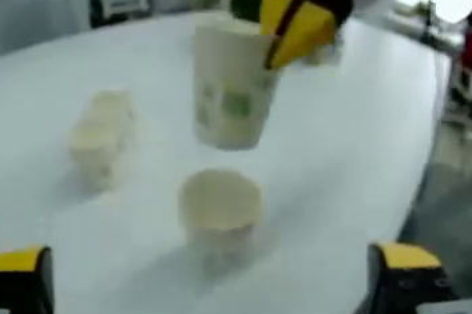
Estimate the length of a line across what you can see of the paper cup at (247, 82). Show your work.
Physical size ≈ 5.3 cm
Opposite edges: (194, 82), (276, 82)
Apparent size = 276 − 194 = 82 px
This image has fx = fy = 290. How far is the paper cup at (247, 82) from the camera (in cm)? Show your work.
Depth = focal length × physical size / apparent size = 290 × 5.3 / 82 = 18.7 cm
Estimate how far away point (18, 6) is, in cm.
85.4
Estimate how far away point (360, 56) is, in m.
0.970
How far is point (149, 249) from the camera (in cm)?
30.1
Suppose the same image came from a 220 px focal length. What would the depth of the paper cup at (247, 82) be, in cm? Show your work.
Depth = focal length × physical size / apparent size = 220 × 5.3 / 82 = 14.2 cm
